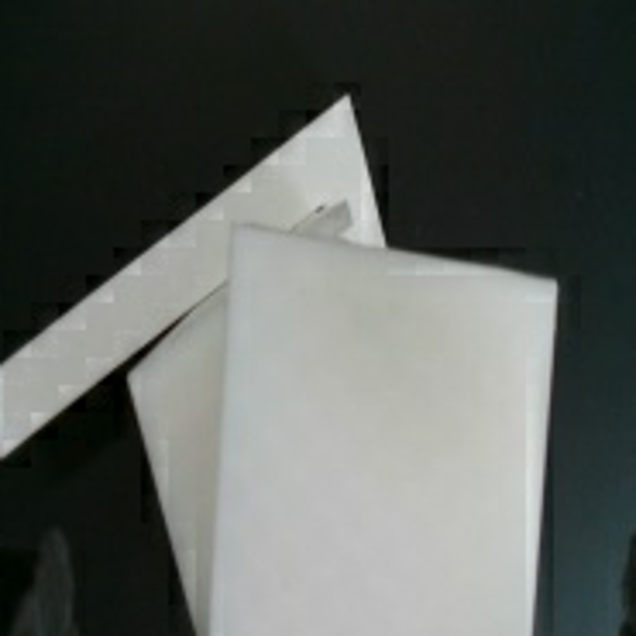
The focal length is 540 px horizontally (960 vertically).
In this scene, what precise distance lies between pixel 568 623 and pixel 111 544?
23.2cm

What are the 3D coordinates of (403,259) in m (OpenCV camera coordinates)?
(0.015, -0.006, 0.096)

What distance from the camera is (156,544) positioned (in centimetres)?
26.6

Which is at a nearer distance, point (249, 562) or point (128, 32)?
point (249, 562)

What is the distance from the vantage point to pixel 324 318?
3.77 inches

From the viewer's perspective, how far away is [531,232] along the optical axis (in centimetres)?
27.3

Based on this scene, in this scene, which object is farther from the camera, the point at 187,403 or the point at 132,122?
the point at 132,122

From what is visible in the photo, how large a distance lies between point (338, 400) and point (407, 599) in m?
0.024

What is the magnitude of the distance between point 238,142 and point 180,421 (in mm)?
146

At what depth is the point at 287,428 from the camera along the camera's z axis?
3.81 inches

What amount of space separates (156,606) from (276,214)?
0.126 m

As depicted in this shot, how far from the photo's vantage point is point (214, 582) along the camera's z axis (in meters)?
0.098

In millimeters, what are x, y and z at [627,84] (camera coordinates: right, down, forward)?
(155, -66, 273)

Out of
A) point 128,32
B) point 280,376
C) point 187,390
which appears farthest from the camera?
point 128,32

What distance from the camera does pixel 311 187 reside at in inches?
9.29

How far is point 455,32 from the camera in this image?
0.265m

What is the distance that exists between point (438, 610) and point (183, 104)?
199 mm

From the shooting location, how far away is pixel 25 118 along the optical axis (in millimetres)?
252

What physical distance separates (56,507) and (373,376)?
0.218 m

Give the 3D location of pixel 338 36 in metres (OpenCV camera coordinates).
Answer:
(0.010, -0.077, 0.261)

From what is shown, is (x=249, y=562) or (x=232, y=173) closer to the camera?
(x=249, y=562)

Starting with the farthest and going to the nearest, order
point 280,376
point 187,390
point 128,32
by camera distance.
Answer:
point 128,32 → point 187,390 → point 280,376

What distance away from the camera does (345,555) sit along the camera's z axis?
99 millimetres
